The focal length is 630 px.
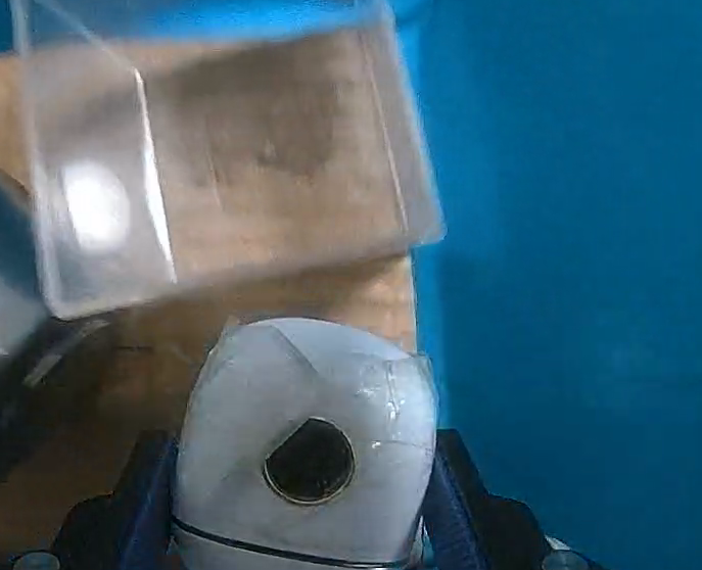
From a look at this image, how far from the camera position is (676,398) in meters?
0.10

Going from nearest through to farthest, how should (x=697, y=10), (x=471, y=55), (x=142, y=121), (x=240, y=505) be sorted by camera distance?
(x=697, y=10) → (x=240, y=505) → (x=471, y=55) → (x=142, y=121)

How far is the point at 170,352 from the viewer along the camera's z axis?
0.516 feet

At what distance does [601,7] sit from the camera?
0.331 feet

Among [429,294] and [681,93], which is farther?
[429,294]

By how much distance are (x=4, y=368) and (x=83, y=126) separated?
51mm

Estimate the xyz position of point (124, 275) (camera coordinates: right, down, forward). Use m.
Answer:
(-0.047, -0.002, 0.126)

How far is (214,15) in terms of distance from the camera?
0.500ft

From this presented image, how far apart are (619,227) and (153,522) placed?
0.307 ft

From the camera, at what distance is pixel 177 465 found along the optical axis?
10.9 cm

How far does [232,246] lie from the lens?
0.514 ft

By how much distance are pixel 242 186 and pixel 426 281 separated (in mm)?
52

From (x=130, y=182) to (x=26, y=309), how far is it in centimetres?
4.6

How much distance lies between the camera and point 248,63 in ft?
0.51

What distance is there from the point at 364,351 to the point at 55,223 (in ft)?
0.19

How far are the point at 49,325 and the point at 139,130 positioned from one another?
66 millimetres

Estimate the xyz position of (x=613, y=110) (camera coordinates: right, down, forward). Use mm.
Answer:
(47, -31, 103)

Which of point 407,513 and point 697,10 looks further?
point 407,513

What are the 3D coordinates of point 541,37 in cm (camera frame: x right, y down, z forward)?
(3.9, -4.9, 11.6)

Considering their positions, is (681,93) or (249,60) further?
(249,60)

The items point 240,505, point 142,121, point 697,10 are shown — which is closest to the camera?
point 697,10

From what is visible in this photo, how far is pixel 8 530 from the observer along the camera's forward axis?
15.4cm

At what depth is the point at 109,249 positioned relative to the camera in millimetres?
121
